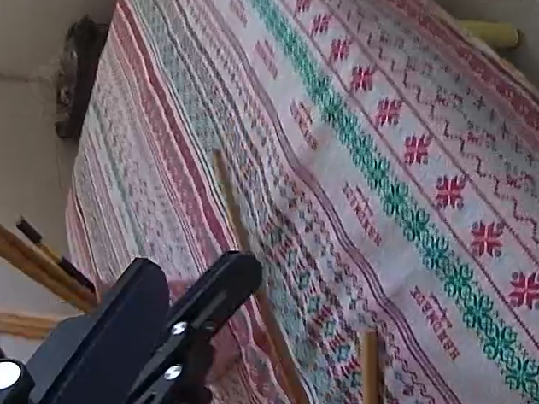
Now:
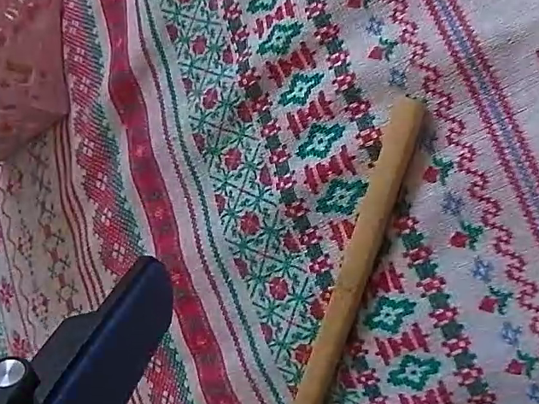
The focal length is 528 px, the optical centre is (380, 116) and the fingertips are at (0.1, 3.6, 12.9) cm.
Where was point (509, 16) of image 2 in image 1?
[395, 275]
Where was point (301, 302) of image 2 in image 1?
out of view
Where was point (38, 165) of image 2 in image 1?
[234, 382]
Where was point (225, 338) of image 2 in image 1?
out of view
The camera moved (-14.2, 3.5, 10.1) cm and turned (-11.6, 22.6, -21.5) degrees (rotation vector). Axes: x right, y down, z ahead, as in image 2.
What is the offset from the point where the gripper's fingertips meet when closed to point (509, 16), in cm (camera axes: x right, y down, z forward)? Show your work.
Same point in image 1: (395, 275)
Lens distortion: small
Corrected for the turn = (395, 275) rotated by (11.6, -22.6, 21.5) degrees = (142, 127)
Disparity in x = 142 - 509 = -367 px
Pixels from centre = 142 - 380 = -238 px
Depth = (focal length · move right - pixels from centre · move ahead) / disparity = (528 · (-14.2) - (-238) · 10.1) / (-367) = (-7497.6 - (-2403.8)) / (-367) = -5093.8 / (-367) = 13.9 cm
Right of the camera = (x - centre x) · depth / focal length = (509 - 380) · 13.9 / 528 = 3.4 cm
Down from the camera = (y - centre y) · depth / focal length = (16 - 116) · 13.9 / 528 = -2.6 cm
From the fingertips = (right, down, depth) - fingertips = (3.4, -2.6, 13.9) - (0.1, 3.6, 12.9) = (3.3, -6.2, 1.0) cm
Between the fingers? no
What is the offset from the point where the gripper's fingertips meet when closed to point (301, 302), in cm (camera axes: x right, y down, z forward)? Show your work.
Same point in image 1: out of view, so can't triangulate
Depth ≈ 14.6 cm
Right of the camera ≈ -2.3 cm
Down from the camera ≈ 5.4 cm
From the fingertips = (right, down, depth) - fingertips = (-2.3, 5.4, 14.6) - (0.1, 3.6, 12.9) = (-2.4, 1.8, 1.7) cm
Between the fingers? no
